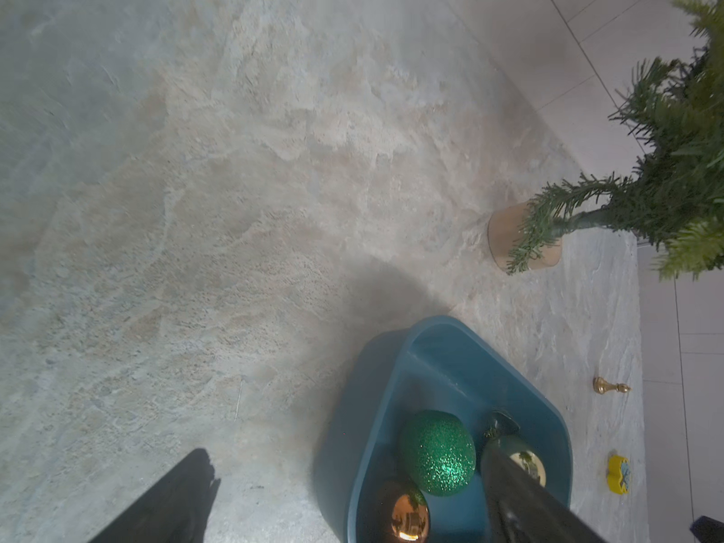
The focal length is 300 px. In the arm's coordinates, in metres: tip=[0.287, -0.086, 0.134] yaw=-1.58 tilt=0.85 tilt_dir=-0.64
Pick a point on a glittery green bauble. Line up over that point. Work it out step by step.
Glittery green bauble: pixel (435, 444)
Going straight down, the gripper lands at: (243, 399)
Error right in the image ≈ 0.127 m
Error up in the image ≈ -0.034 m
Image right, in the arm's axes = (cos(yaw), sin(yaw)) = (cos(-1.58), sin(-1.58)) = (-0.009, -1.000)
Image up, in the arm's axes = (-sin(yaw), cos(yaw)) = (1.000, -0.009)
Move = error right · image right + error up · image up = 0.127 · (-0.009, -1.000) + (-0.034) · (1.000, -0.009) = (-0.035, -0.127) m
Target = tip + move = (0.287, -0.086) + (-0.035, -0.127) = (0.252, -0.213) m
Distance to move = √((-0.035)² + (-0.127)²) = 0.132 m
Lined up before the move (within 0.02 m)? 0.132 ≥ 0.02, so no
